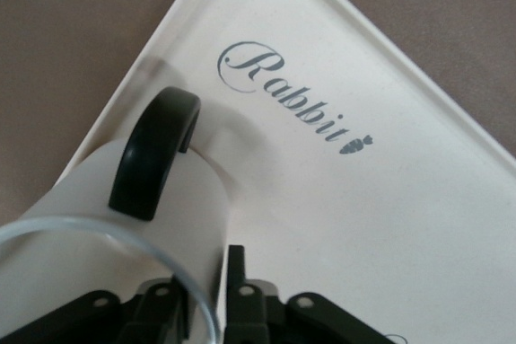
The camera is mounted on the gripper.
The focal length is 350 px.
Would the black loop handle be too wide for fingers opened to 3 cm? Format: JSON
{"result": false}

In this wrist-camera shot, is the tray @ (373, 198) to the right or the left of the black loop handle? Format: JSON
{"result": "right"}

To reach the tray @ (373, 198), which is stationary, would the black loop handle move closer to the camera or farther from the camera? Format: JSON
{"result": "farther"}

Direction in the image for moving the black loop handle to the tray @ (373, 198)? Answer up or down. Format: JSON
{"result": "down"}

